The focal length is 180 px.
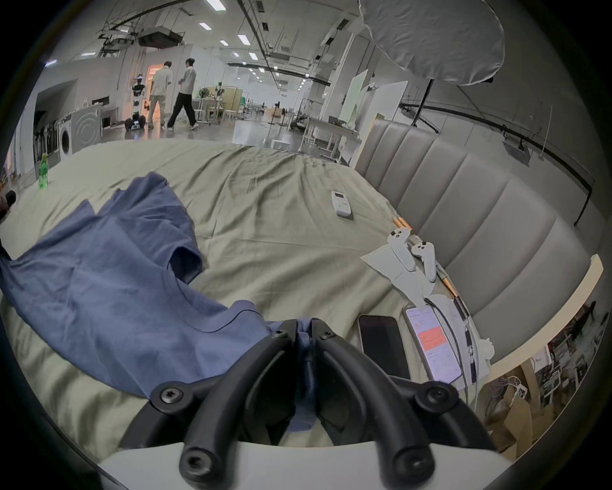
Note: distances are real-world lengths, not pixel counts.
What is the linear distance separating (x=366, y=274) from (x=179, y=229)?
34.5cm

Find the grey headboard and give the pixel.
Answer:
(480, 216)

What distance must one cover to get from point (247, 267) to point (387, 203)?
604 millimetres

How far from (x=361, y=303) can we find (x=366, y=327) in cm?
4.0

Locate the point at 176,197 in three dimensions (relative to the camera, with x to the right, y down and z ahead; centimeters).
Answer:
(-28.3, -10.3, 32.0)

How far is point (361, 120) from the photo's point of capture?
9.629 ft

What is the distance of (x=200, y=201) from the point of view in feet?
1.14

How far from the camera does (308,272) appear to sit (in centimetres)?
28.9

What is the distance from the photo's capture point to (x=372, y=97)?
100.62 inches

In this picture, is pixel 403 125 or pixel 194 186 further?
pixel 403 125

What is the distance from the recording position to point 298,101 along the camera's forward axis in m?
5.34

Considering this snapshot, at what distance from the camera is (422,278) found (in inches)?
14.36

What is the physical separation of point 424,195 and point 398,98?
93.56 inches

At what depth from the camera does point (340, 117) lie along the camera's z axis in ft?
11.53

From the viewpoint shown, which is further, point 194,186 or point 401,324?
point 194,186

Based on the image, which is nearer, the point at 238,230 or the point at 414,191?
the point at 238,230

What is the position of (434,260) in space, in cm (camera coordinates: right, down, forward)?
(32.8, 3.8, 38.8)

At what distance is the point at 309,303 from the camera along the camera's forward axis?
24.5 cm
